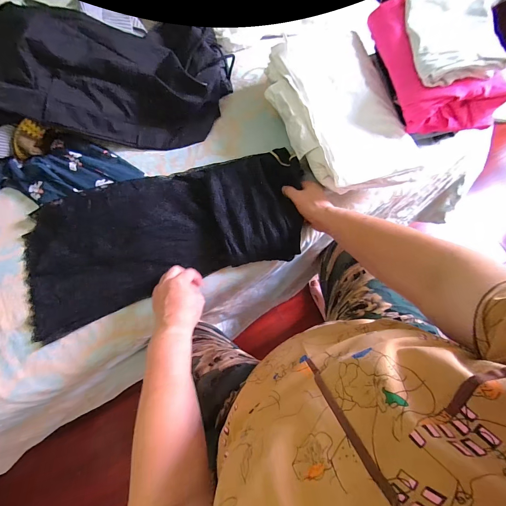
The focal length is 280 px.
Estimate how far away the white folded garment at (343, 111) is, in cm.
54.4
